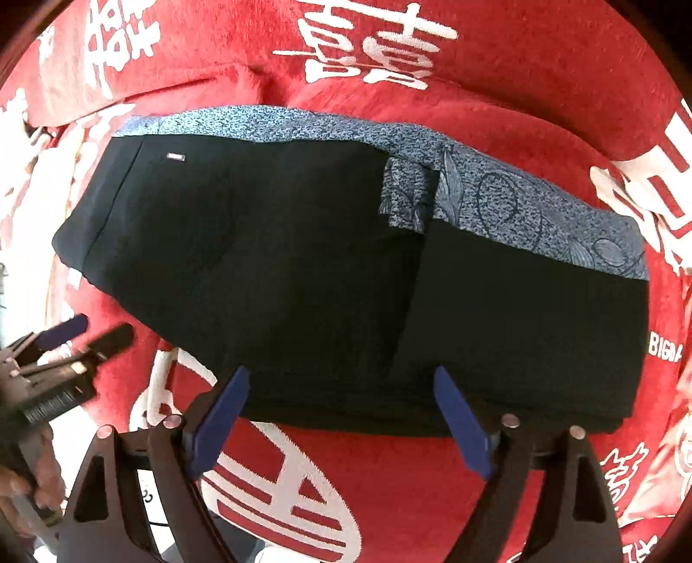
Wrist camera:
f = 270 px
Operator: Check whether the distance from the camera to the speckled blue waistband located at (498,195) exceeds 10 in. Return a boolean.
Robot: false
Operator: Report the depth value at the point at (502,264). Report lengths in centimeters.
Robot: 11.8 cm
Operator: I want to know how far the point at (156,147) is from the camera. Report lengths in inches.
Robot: 7.1 in
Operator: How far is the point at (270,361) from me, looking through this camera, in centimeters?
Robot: 14.5 cm
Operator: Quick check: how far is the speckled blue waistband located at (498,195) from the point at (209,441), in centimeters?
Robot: 17.5 cm
